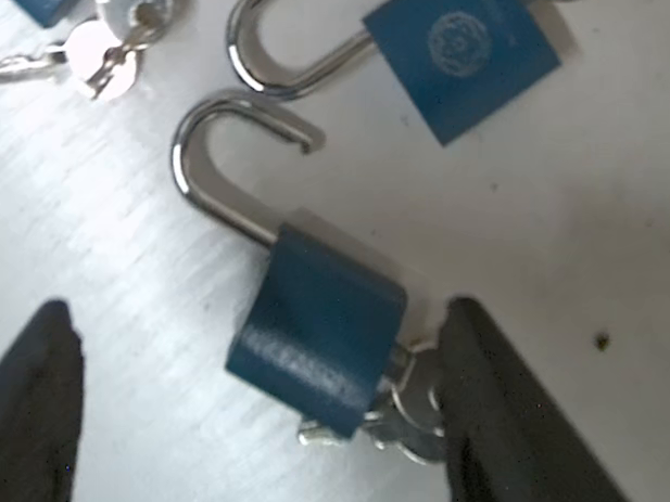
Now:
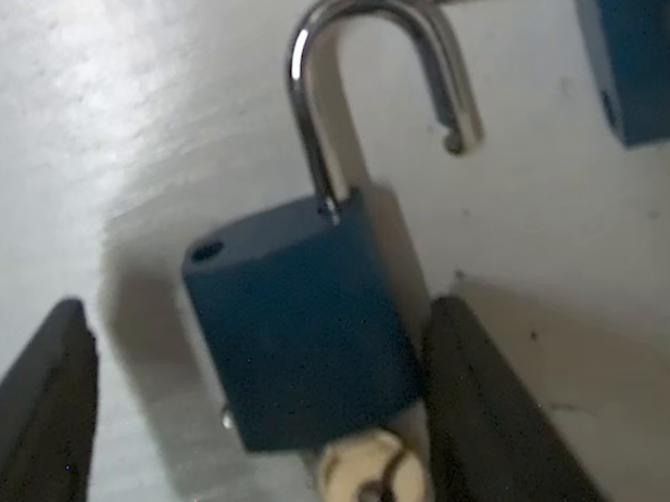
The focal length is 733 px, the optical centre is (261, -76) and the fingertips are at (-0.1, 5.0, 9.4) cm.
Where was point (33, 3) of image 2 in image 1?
[39, 194]
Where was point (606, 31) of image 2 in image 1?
[400, 76]
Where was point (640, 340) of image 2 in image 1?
[521, 279]
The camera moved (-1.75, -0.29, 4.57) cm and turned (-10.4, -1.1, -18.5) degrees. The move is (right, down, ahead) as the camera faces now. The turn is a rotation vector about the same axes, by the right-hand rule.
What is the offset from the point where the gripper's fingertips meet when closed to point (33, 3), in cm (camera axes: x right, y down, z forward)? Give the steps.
In image 1: (39, 194)
Lens distortion: small, but non-square pixels can throw off triangulation
Depth by eye: about 9.9 cm
Right of the camera = (x - centre x) * depth / focal length = (33 - 261) * 9.9 / 733 = -3.1 cm
Down from the camera = (y - centre y) * depth / focal length = (3 - (-76)) * 9.9 / 733 = 1.1 cm
From the fingertips = (right, down, depth) - fingertips = (-3.1, 1.1, 9.9) - (-0.1, 5.0, 9.4) = (-3.0, -3.9, 0.5) cm
Would closing now pinch that exact spot? no
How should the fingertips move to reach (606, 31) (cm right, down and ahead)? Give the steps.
In image 1: (400, 76)
Lens distortion: small
Without the rotation = (400, 76) rotated by (10.4, 1.1, 18.5) degrees = (377, -19)
Disparity in x = 377 - 606 = -229 px
Pixels from centre = 377 - 261 = 116 px
Depth = (focal length * move right - pixels from centre * move ahead) / disparity = (733 * (-1.75) - 116 * 4.57) / (-229) = (-1282.75 - 530.12) / (-229) = -1812.87 / (-229) = 7.9 cm
Right of the camera = (x - centre x) * depth / focal length = (606 - 261) * 7.9 / 733 = 3.7 cm
Down from the camera = (y - centre y) * depth / focal length = (31 - (-76)) * 7.9 / 733 = 1.2 cm
From the fingertips = (right, down, depth) - fingertips = (3.7, 1.2, 7.9) - (-0.1, 5.0, 9.4) = (3.8, -3.8, -1.5) cm
Would closing now pinch that exact spot? no
